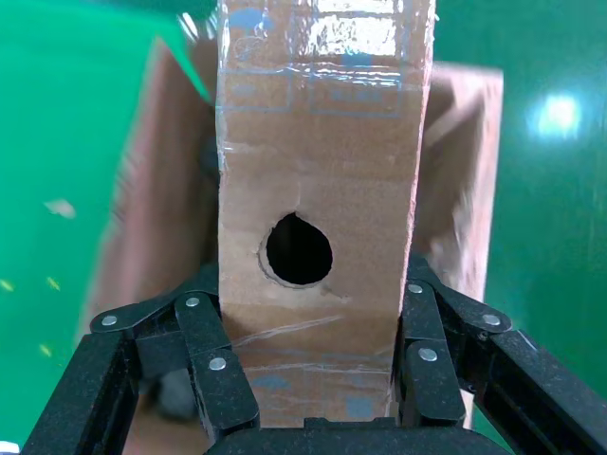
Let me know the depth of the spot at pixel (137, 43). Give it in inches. Estimated at 19.0 in.
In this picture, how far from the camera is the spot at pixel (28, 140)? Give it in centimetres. 48.5 cm or so.
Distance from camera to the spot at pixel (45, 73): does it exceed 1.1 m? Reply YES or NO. NO
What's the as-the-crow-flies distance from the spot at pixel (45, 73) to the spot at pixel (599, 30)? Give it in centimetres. I get 65.1 cm.
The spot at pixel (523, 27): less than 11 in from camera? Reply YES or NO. NO
